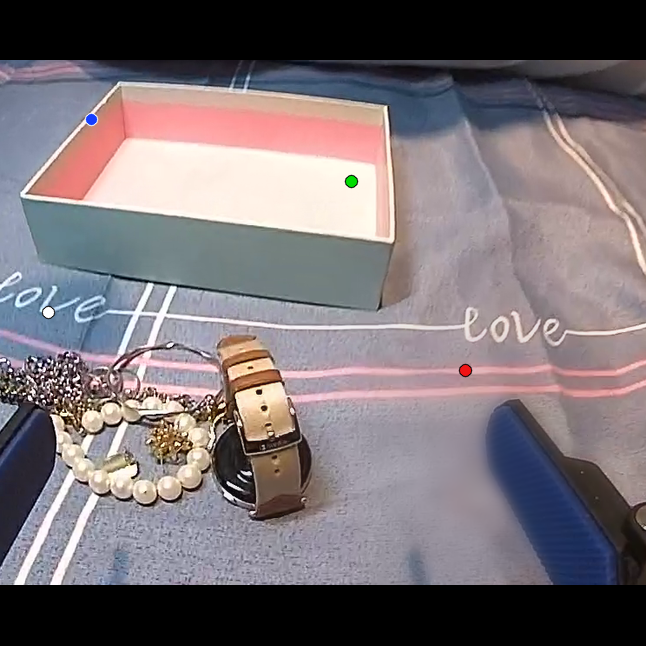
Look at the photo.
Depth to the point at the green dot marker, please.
I'd say 37.0 centimetres.
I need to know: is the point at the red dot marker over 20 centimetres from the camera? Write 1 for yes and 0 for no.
1
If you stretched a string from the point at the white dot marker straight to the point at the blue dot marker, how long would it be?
I get 14.3 centimetres.
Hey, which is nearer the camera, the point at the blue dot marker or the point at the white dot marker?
The point at the white dot marker is closer.
